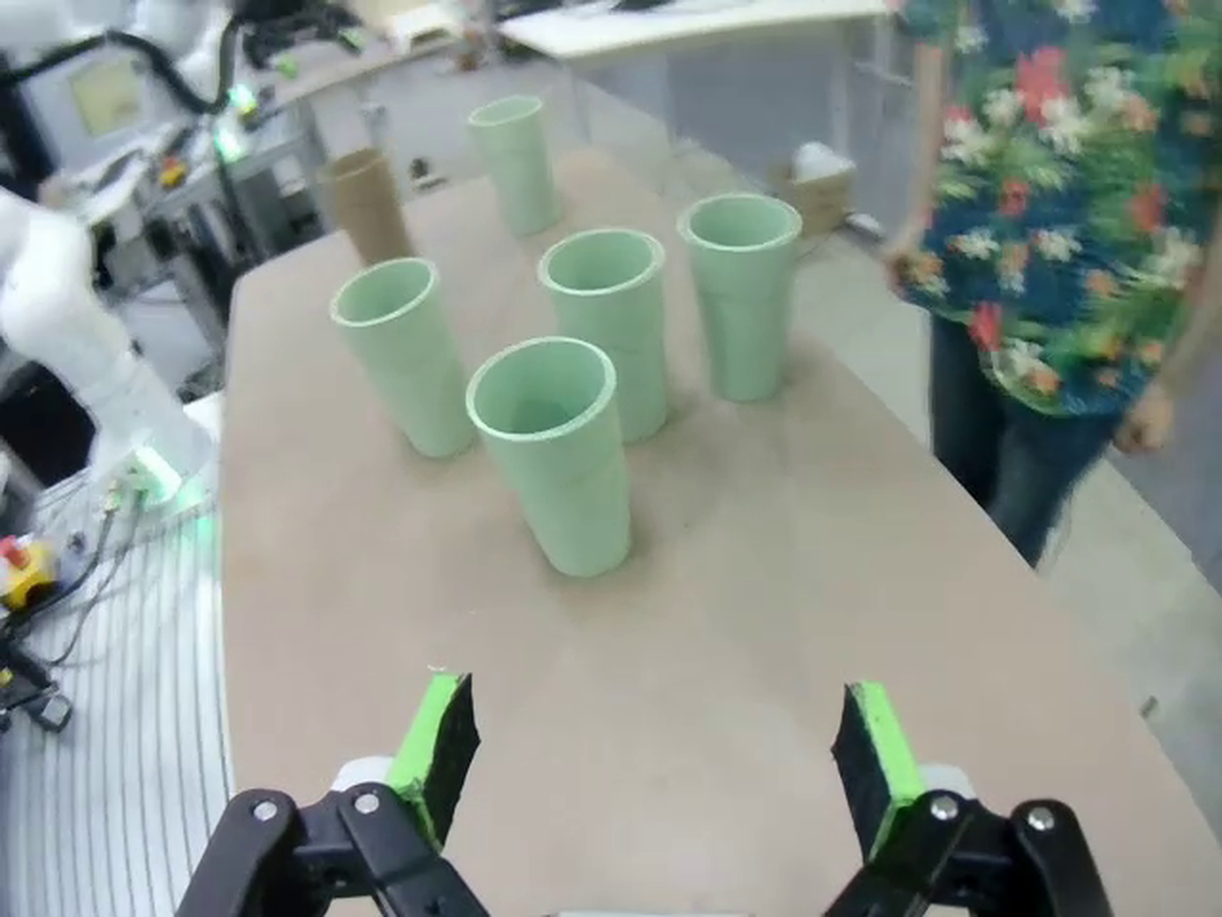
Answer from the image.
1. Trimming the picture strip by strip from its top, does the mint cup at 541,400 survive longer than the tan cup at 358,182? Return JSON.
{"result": "yes"}
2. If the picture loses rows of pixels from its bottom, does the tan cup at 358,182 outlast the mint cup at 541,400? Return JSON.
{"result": "yes"}
